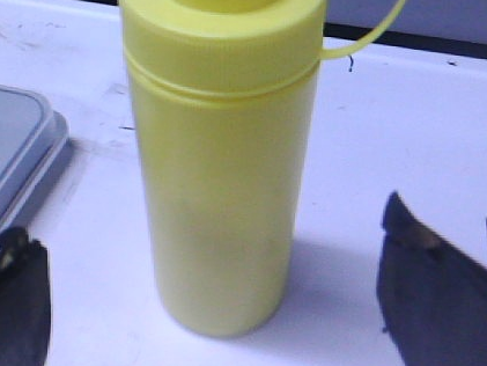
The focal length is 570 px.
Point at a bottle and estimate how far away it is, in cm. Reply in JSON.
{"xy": [222, 4], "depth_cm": 15.3}
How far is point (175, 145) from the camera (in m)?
0.177
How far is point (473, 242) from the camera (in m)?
0.295
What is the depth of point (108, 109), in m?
0.371
